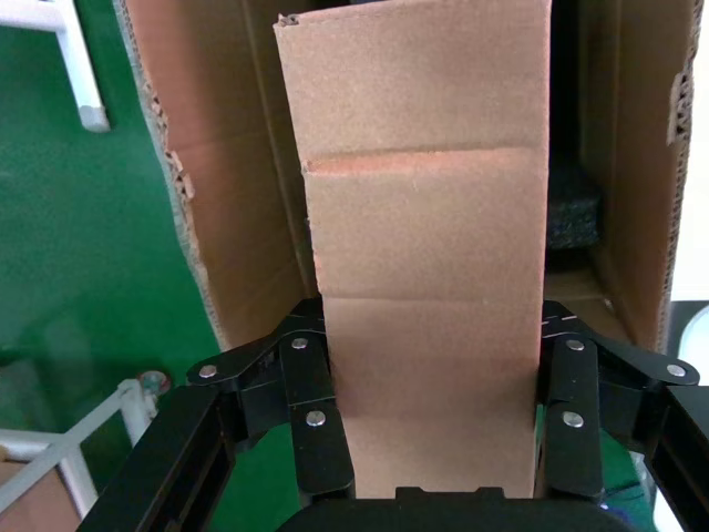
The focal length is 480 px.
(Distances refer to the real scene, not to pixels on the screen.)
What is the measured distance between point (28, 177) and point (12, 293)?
1.401ft

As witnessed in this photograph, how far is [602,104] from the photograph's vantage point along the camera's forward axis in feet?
1.30

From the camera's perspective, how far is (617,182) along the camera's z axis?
358 mm

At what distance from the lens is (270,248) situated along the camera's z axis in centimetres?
44.2

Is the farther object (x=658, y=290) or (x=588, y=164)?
(x=588, y=164)

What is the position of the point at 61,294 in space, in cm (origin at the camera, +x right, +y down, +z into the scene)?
(-88.9, 8.7, 151.6)

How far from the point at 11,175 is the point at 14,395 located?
34.56 inches

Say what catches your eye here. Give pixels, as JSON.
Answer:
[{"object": "small box", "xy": [429, 255]}]

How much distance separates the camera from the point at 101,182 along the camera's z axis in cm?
130.2

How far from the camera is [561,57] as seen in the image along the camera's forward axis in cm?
50.8

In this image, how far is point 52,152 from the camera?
1.30 m

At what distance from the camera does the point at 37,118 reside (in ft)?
4.18

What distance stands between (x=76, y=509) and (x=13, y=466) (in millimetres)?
175

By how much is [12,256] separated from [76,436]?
645 millimetres

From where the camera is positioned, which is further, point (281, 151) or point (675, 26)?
point (281, 151)

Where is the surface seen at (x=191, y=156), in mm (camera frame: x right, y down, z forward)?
(-110, -74, 335)

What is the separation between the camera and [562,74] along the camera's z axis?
512mm

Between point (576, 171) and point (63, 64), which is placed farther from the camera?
point (63, 64)
